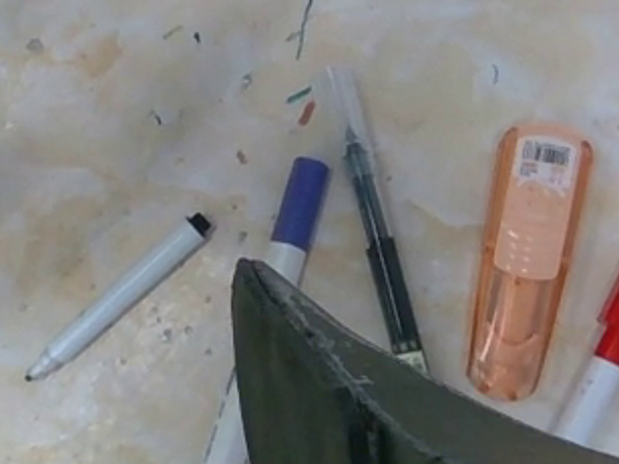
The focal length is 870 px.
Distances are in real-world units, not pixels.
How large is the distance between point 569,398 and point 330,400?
8.34 inches

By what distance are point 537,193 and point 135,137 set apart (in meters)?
0.136

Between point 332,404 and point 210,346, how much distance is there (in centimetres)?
21.3

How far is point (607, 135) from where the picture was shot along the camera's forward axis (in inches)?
12.05

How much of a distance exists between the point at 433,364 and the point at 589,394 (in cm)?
4.5

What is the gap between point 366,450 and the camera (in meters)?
0.084

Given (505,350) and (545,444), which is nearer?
(545,444)

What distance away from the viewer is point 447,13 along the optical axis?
0.315 meters

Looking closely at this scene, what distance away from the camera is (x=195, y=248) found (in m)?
0.308

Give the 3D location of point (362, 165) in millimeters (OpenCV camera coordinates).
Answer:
(16, -22, 302)

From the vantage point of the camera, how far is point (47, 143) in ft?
1.039

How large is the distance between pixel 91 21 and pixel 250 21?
2.43 inches

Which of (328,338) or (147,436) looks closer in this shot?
(328,338)

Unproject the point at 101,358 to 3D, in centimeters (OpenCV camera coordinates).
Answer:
(-7.3, 4.5, 30.4)

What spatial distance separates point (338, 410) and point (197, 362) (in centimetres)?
21.6

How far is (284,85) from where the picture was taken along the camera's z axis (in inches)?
12.39

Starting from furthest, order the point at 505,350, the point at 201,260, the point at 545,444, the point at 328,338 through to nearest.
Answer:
1. the point at 201,260
2. the point at 505,350
3. the point at 328,338
4. the point at 545,444

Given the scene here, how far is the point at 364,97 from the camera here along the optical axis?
0.313 m

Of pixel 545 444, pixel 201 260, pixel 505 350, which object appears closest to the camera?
pixel 545 444

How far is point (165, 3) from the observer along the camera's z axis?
1.057ft

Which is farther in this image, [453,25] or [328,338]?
[453,25]

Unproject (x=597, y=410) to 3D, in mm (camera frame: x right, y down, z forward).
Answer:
(82, 52, 286)

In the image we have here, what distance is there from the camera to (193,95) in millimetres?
316
